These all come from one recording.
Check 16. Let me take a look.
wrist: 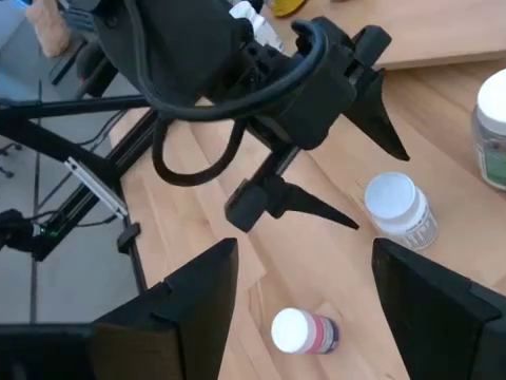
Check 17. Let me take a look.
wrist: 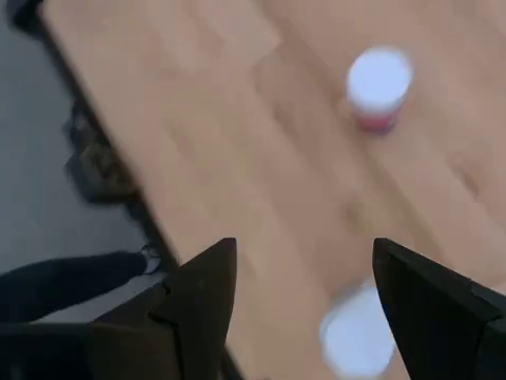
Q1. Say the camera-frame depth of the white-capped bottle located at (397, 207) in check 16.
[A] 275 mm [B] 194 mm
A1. A

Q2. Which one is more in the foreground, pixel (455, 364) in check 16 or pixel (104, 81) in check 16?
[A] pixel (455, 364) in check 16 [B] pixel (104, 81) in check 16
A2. A

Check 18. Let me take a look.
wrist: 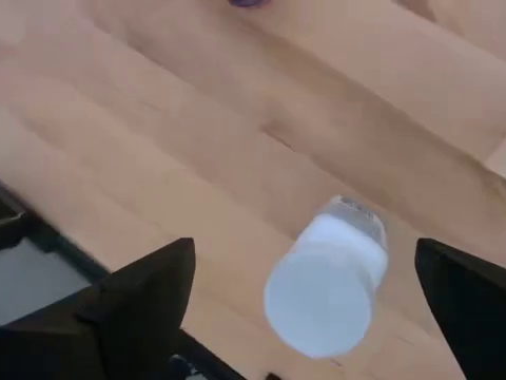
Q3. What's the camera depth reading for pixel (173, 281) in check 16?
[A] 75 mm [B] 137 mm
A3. A

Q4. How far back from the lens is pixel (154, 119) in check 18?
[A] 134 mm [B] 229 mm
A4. B

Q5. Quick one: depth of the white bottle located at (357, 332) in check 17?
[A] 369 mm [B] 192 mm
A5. B

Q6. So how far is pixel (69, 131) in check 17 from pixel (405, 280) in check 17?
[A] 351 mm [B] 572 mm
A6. A

